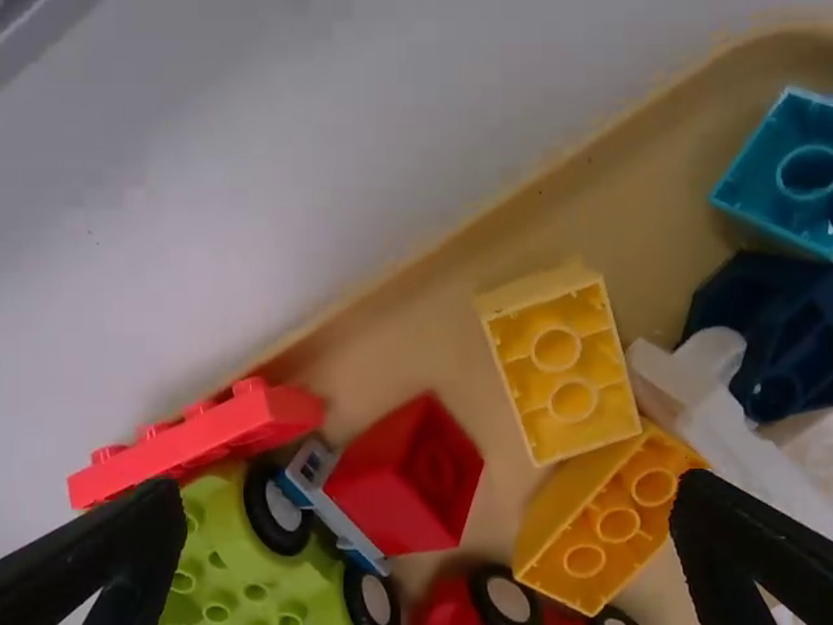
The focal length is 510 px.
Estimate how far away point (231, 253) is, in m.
0.149
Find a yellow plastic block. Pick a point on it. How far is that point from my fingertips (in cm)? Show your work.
Where the fingertips would meet: at (430, 502), depth ≈ 9.5 cm
Yellow plastic block: at (548, 322), depth ≈ 13.2 cm
Ahead = object depth − fingertip depth = 13.2 − 9.5 = 3.7 cm
Right of the fingertips ≈ 3.1 cm
Down from the fingertips ≈ -3.3 cm
Distance = √(ahead² + right² + down²) = √(3.7² + 3.1² + (-3.3)²) = 5.8 cm
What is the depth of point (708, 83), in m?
0.135
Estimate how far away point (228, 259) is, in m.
0.150
